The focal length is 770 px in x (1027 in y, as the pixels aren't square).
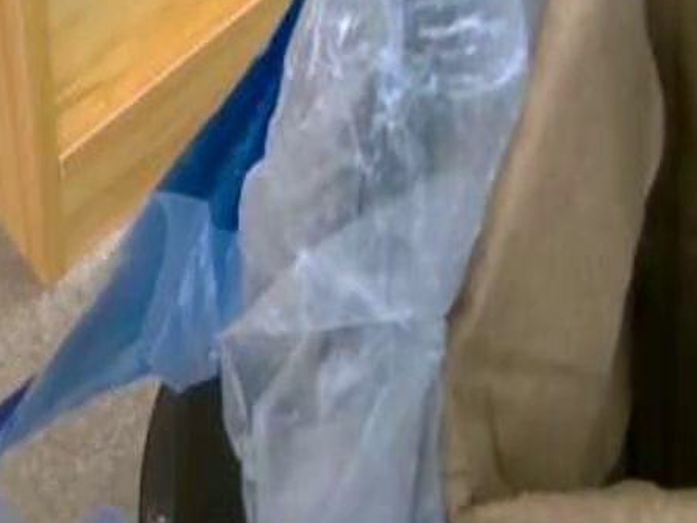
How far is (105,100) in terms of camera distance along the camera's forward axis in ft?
1.443

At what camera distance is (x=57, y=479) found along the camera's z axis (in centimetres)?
40.2

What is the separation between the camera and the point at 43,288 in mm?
481

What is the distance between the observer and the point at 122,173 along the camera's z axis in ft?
1.597

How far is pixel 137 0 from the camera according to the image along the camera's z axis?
0.439 metres

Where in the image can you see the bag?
(348, 431)

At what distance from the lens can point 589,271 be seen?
0.126 meters

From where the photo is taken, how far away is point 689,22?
131mm

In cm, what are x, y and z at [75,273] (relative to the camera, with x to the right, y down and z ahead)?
(-18.1, 0.5, 49.2)

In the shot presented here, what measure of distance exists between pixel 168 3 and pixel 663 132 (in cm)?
36.8

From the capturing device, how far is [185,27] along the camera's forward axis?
47.0cm

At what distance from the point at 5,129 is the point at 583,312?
0.375m

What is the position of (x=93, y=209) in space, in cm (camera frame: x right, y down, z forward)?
(-16.4, -2.6, 47.9)
